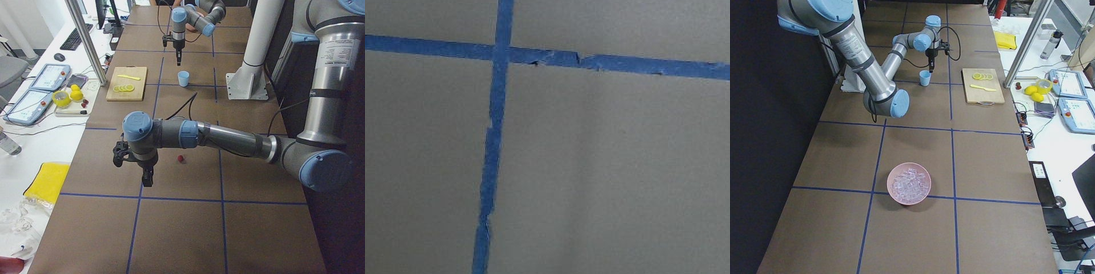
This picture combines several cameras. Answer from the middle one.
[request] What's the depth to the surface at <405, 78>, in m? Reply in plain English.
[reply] The surface at <405, 78> lies at roughly 0.295 metres from the camera.
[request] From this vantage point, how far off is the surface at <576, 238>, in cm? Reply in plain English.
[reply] The surface at <576, 238> is at a depth of 29.1 centimetres.
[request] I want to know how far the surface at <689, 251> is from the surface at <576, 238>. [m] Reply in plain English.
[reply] Straight-line distance, the surface at <689, 251> to the surface at <576, 238>: 0.069 metres.
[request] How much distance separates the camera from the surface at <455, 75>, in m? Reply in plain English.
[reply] Relative to the camera, the surface at <455, 75> sits at a depth of 0.295 metres.
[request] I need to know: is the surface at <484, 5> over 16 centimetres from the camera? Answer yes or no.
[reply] yes
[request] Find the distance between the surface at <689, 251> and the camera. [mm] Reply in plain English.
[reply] The surface at <689, 251> has a depth from the camera of 291 millimetres.
